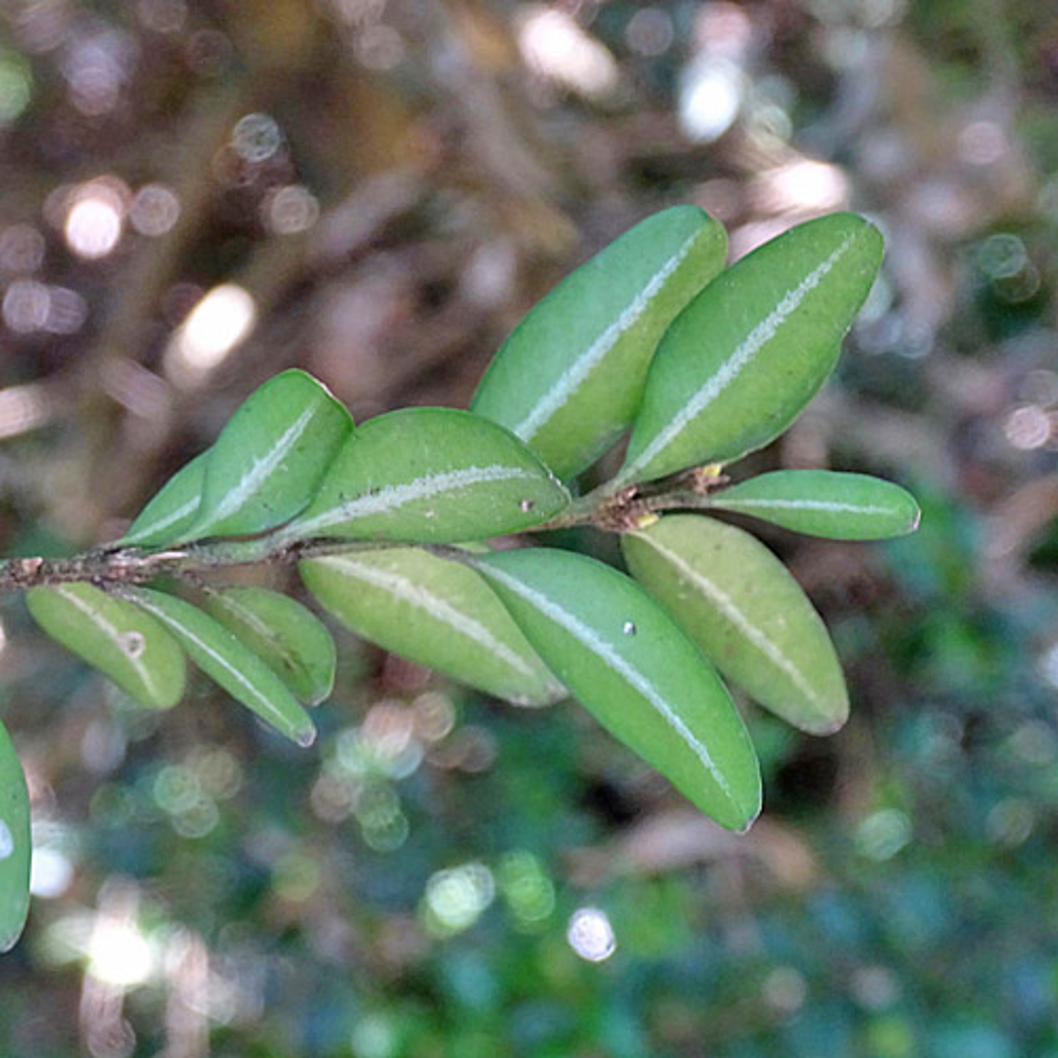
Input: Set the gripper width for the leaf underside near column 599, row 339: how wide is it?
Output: 0.7 centimeters
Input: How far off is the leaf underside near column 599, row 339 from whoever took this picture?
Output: 10.1 centimeters
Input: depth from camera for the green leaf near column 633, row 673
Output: 9.5 centimeters
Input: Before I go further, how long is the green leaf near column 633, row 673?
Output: 1.9 centimeters
